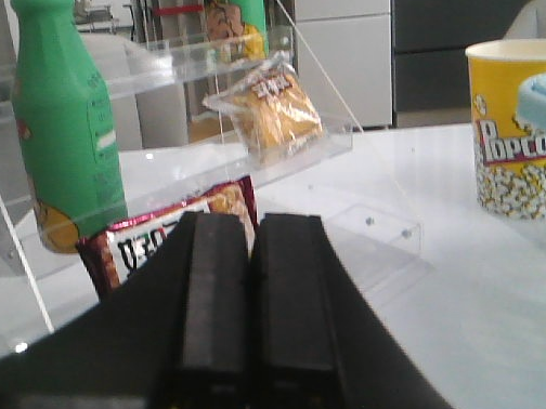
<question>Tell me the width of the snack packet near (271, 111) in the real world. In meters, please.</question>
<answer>0.079 meters</answer>
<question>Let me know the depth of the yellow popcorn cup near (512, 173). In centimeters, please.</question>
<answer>55.5 centimeters</answer>
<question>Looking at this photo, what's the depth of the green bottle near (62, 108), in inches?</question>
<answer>14.3 inches</answer>
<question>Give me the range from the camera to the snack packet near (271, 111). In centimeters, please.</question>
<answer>51.1 centimeters</answer>
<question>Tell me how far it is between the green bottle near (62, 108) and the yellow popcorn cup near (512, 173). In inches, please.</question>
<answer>17.6 inches</answer>
